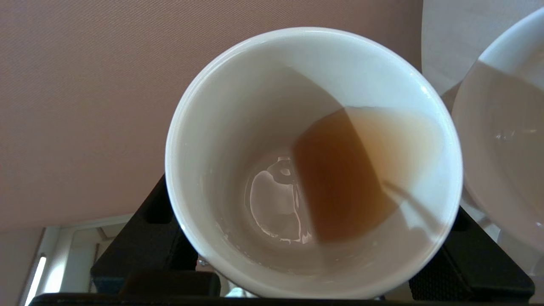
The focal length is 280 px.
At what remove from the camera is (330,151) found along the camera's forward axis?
131 mm

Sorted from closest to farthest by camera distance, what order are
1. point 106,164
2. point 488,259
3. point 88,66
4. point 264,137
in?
point 488,259
point 264,137
point 88,66
point 106,164

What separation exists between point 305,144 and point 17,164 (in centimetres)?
34.5

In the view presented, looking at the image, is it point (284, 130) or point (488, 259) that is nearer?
point (488, 259)

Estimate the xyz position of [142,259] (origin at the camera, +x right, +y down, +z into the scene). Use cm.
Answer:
(-3.3, 2.6, 7.0)

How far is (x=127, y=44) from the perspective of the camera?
259mm

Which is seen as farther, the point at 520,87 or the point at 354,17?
the point at 354,17

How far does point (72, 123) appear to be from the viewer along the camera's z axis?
0.966 feet

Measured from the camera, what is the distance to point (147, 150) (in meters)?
0.350

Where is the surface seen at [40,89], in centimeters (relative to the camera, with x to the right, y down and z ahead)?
(-22.1, -6.5, 26.2)

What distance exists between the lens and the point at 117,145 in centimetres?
33.1

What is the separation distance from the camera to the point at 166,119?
328mm

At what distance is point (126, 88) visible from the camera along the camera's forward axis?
0.944 feet

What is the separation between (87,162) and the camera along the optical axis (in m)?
0.334

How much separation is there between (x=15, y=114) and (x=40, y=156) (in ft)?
0.184

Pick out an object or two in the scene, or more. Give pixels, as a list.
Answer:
- cup (238, 106)

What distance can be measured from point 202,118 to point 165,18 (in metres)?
0.217
